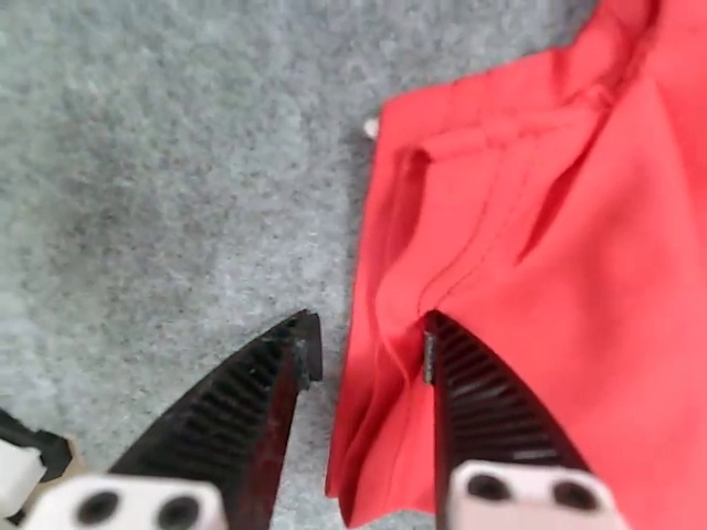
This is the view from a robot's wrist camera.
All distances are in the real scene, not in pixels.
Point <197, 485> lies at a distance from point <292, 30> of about 8.0 cm.
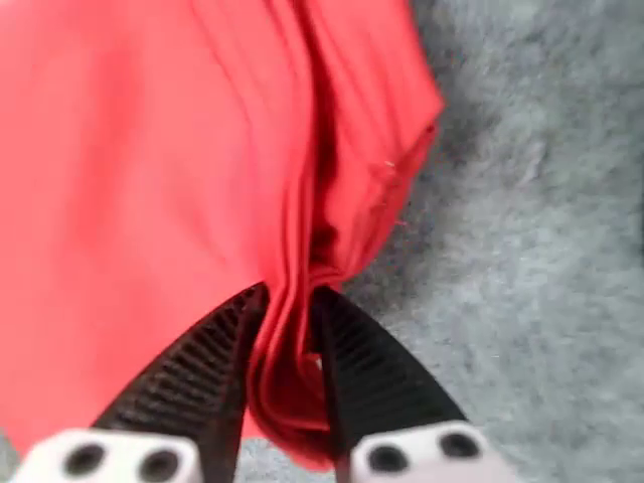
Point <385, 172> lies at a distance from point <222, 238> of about 6.1 cm.
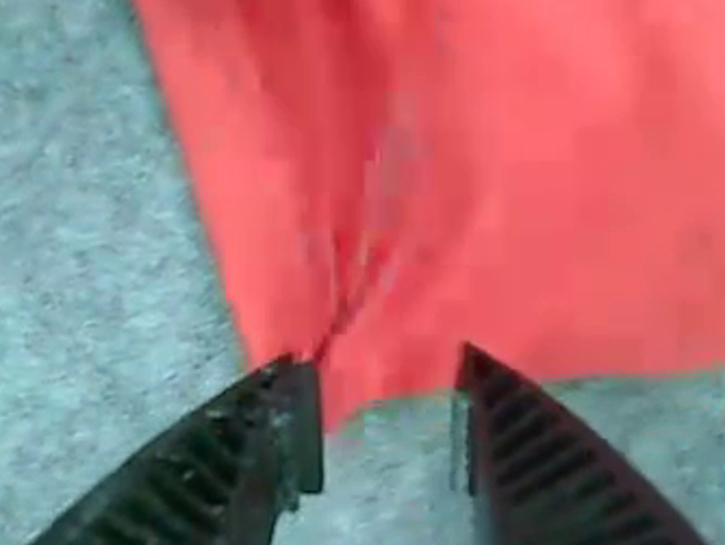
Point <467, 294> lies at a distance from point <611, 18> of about 5.1 cm.
